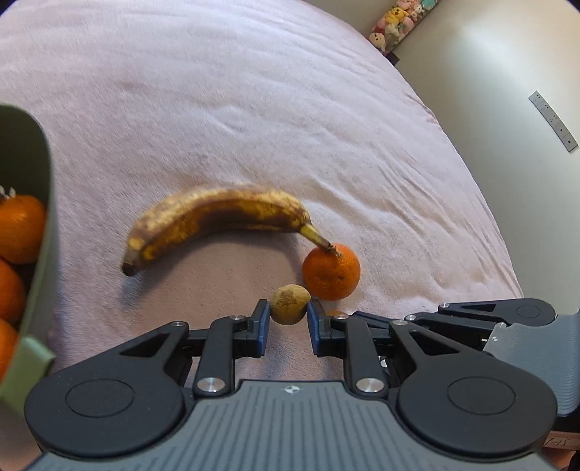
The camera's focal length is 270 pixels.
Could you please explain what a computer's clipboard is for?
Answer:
It temporarily holds copied or cut data so that it can be pasted elsewhere.
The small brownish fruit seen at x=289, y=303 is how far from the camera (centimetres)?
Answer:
Estimated at 15.2 cm.
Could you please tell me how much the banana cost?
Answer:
I can't tell the banana's price from the photo.
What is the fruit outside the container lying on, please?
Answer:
A pale, wrinkled cloth
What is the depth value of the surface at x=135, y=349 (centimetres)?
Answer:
7.3 cm or so.
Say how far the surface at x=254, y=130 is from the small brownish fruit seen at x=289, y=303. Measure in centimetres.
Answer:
Just about 21.1 cm.
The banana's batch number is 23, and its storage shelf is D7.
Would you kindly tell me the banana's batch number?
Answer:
23
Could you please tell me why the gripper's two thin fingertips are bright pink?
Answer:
They're black, not pink.
